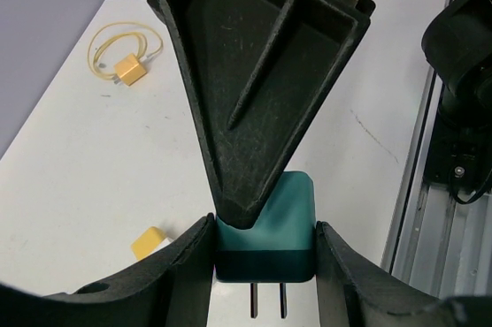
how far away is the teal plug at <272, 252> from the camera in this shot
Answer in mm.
about 137 millimeters

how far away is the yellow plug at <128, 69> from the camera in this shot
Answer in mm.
about 591 millimeters

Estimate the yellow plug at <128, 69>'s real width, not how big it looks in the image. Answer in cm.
about 4.1 centimeters

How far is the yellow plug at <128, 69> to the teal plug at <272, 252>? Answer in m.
about 0.570 meters

